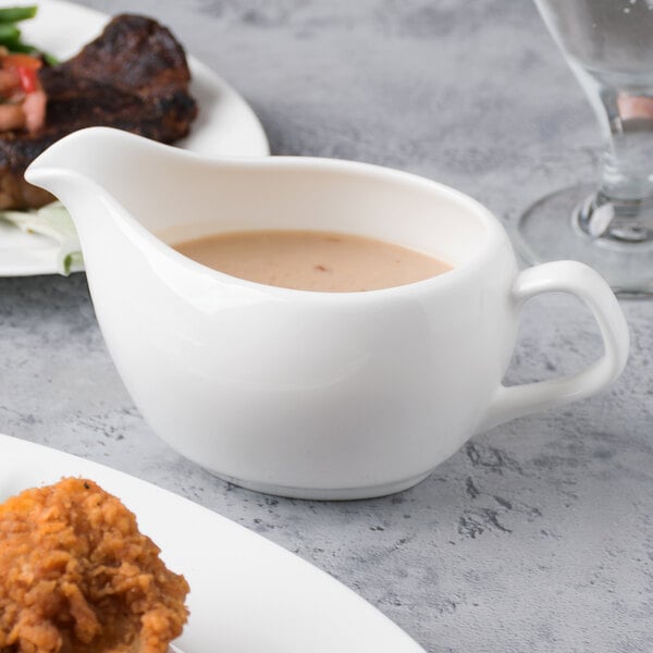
required jaw opening for the white gravy boat at pixel (x=309, y=345) - 96 millimeters.
estimated 3D distance, the gravy boat handle at pixel (x=577, y=381) to the white gravy boat at pixel (x=309, y=345) - 89 millimeters.
real length of the white gravy boat at pixel (x=309, y=345) - 174 millimeters.
the white gravy boat at pixel (x=309, y=345) range from camera - 524 millimeters.
